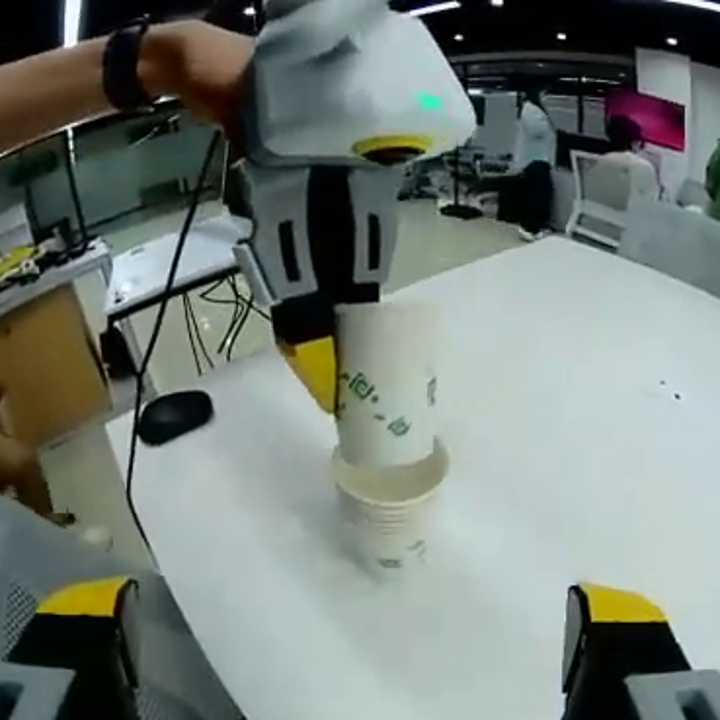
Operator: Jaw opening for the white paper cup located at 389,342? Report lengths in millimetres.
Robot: approx. 50 mm
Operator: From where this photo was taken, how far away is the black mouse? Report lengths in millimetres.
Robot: approx. 454 mm
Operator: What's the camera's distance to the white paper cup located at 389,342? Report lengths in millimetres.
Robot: approx. 191 mm
